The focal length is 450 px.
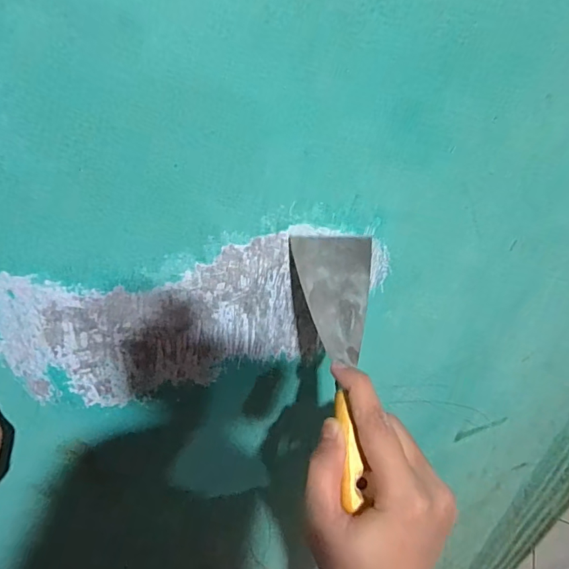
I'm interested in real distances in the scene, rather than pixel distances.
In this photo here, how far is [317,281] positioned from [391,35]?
0.135 m

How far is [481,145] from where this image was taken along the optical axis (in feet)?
0.961

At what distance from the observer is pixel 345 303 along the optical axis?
0.287 m

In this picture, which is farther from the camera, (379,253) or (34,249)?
(379,253)

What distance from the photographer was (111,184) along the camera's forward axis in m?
0.217

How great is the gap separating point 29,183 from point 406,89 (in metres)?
0.196

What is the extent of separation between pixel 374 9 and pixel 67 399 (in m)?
0.276

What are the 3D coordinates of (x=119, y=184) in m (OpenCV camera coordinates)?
(-0.079, -0.048, 0.219)

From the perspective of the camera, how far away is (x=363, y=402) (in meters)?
0.251

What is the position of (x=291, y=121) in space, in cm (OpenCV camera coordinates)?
(0.3, -8.3, 23.7)

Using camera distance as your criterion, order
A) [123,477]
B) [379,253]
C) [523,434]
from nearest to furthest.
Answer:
[379,253], [123,477], [523,434]

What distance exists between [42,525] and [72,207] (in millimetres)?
269

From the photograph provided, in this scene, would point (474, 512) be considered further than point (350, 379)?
Yes

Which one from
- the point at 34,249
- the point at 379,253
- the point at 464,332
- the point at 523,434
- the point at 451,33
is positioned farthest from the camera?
the point at 523,434

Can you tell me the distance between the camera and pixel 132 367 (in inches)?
11.31

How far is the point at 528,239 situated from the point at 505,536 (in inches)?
27.28

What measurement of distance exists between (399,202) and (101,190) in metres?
0.180

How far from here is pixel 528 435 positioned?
61.6 centimetres

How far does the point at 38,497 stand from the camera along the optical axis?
321 mm

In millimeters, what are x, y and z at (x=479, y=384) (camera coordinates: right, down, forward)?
(205, 106, 478)

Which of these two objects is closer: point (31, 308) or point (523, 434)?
point (31, 308)

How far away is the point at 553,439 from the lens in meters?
0.640

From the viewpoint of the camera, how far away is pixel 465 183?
1.005 feet
